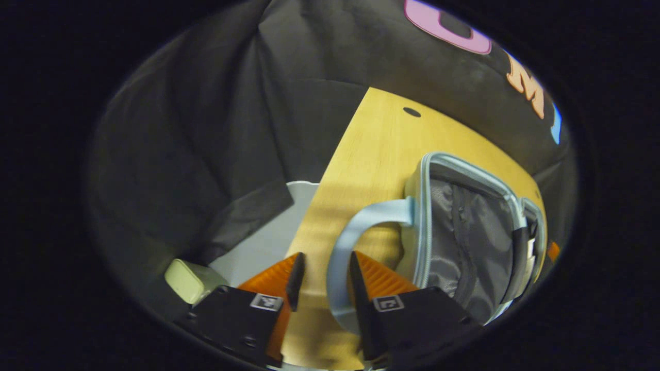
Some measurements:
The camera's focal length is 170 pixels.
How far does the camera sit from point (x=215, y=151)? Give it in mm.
452 mm
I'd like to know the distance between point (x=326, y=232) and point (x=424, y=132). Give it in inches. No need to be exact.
14 in
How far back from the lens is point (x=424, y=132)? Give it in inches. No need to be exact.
13 in
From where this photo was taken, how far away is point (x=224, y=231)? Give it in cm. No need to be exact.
60 cm
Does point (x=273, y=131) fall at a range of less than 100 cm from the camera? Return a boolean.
True
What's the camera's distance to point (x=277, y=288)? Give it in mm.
78 mm
